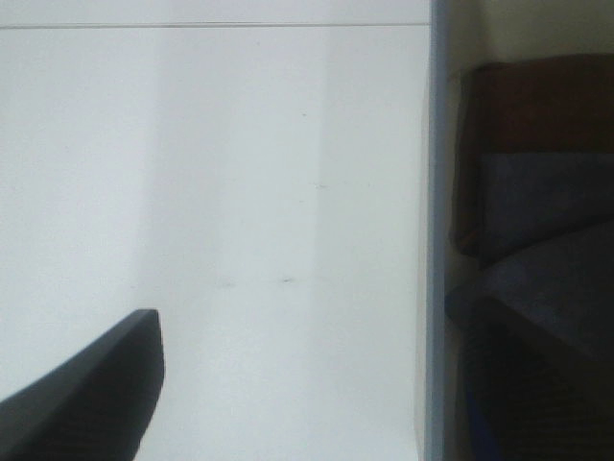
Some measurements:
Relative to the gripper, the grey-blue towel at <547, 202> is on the right.
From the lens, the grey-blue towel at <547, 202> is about thirty-six centimetres away.
